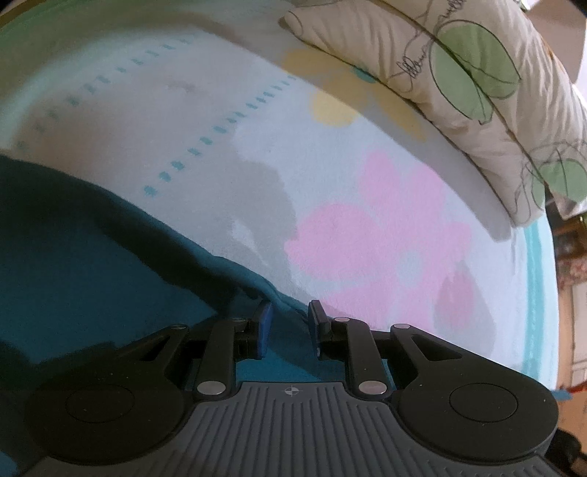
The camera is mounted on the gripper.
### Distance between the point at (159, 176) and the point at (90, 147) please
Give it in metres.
0.068

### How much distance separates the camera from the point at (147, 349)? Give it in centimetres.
7.7

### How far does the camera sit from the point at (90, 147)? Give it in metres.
0.152

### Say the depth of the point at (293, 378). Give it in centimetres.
15.3

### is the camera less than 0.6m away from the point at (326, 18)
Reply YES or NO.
YES

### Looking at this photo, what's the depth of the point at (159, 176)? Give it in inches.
6.7

